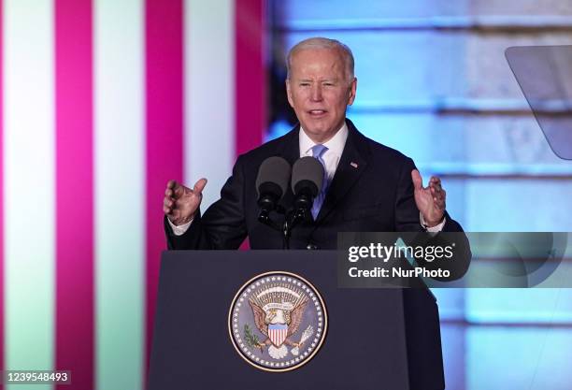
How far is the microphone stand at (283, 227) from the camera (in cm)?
1170.4
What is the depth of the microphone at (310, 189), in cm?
1172.6
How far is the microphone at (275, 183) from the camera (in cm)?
1173.4
